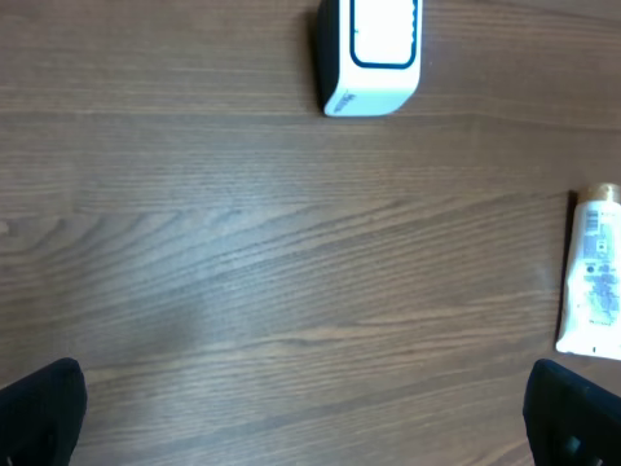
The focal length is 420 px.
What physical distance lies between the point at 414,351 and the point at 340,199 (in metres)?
0.176

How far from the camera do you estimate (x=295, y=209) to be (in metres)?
0.408

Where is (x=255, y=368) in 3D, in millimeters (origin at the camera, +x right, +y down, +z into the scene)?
(-50, 121, 375)

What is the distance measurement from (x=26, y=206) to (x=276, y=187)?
8.20 inches

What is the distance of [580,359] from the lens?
0.531 m

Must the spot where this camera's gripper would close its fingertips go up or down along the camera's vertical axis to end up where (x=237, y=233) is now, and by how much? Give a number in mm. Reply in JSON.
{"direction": "up", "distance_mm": 33}

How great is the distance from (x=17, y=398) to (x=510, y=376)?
51.8cm

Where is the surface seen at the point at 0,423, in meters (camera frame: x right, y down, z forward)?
(-0.052, 0.032, 0.068)

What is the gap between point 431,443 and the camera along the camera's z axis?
43.5 cm

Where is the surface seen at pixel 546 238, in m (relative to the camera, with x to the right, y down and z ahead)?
(0.298, 0.007, 0.535)

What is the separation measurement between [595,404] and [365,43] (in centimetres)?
36.4

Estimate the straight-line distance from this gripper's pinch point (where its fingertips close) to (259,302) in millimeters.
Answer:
293

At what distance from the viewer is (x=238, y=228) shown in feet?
1.261

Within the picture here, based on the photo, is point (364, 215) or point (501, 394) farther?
point (501, 394)

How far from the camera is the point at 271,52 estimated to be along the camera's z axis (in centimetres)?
41.9

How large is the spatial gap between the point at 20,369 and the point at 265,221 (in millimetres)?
227

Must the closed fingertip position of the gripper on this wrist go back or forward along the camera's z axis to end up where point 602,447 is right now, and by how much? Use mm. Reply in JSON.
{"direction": "back", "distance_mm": 25}

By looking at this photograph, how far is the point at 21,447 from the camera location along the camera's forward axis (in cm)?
7.4

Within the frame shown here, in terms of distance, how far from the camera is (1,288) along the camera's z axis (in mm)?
309

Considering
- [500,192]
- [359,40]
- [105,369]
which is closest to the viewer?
[105,369]

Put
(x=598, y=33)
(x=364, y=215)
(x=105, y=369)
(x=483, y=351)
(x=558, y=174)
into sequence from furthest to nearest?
(x=598, y=33)
(x=558, y=174)
(x=483, y=351)
(x=364, y=215)
(x=105, y=369)

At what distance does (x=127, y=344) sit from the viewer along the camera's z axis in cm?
33.7

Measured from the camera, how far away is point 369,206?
0.441 metres

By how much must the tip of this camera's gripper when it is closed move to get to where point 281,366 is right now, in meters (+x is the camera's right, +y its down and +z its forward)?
(-0.023, 0.089, 0.289)

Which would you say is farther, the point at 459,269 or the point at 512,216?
the point at 512,216

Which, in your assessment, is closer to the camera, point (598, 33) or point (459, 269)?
point (459, 269)

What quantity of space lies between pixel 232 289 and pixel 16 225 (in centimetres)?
17.8
